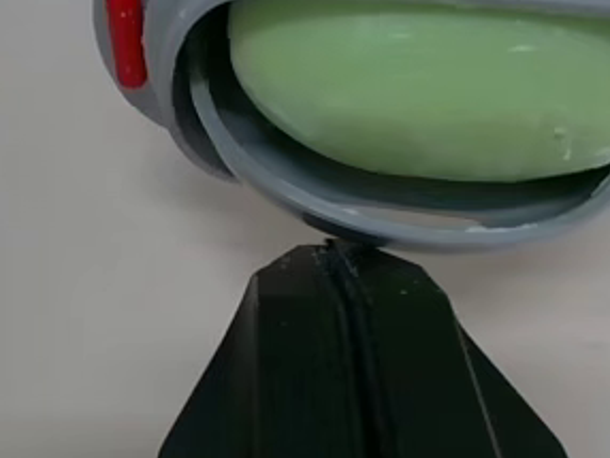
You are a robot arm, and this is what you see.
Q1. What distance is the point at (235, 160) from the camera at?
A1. Close to 9.4 cm.

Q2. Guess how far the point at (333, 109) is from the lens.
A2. It's about 8.7 cm away.

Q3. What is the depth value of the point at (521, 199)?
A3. 9.5 cm from the camera.

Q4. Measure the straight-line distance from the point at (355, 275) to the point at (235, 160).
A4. Approximately 1.9 cm.

